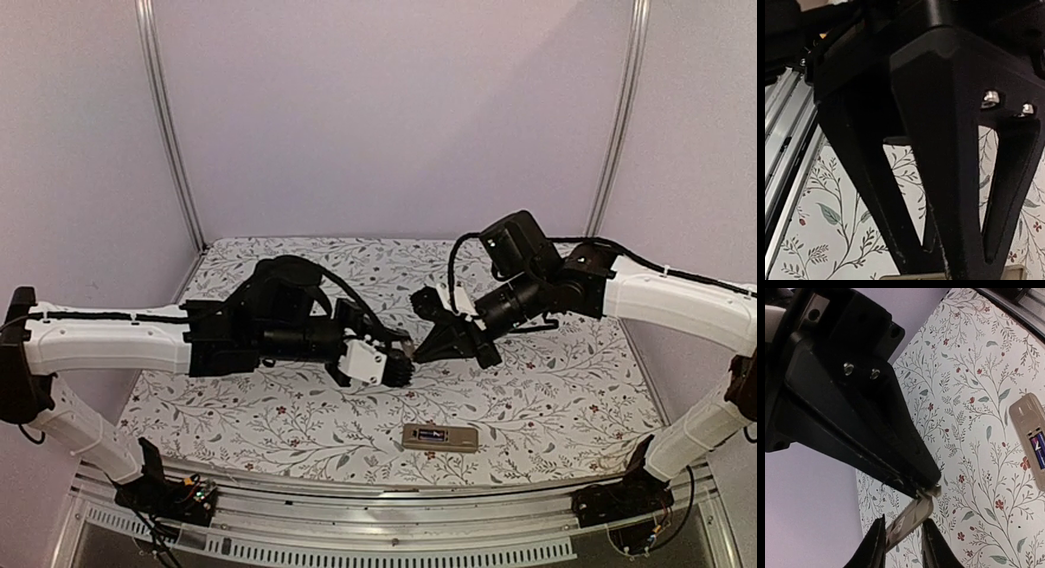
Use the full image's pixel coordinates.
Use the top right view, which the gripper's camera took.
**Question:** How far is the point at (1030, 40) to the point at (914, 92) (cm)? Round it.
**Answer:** That's roughly 5 centimeters.

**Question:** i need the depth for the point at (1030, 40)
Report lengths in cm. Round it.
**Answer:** About 9 centimeters from the camera.

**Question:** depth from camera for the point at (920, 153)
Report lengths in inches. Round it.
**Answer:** 3 inches or so.

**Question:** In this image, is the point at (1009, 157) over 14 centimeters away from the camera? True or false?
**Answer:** false

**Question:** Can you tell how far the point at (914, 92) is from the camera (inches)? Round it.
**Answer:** Looks like 3 inches.

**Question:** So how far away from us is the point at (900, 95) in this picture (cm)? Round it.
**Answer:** Its depth is about 8 centimeters.

